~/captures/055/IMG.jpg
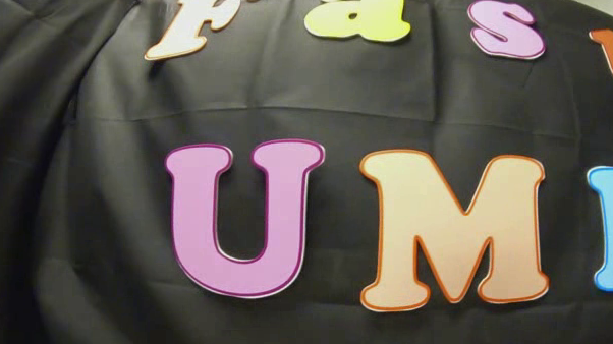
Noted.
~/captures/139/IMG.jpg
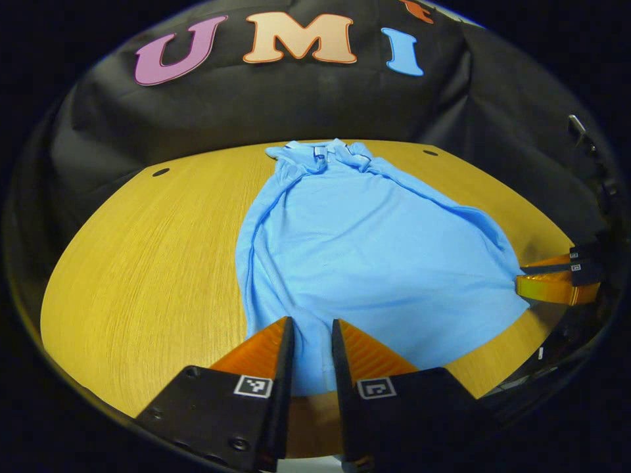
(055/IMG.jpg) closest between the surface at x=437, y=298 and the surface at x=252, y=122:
the surface at x=437, y=298
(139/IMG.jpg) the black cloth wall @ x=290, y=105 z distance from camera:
51.4 cm
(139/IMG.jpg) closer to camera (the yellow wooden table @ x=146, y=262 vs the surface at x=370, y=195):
the yellow wooden table @ x=146, y=262
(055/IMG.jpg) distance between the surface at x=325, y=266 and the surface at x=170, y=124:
50.4 cm
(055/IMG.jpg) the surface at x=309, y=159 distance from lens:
56.3 cm
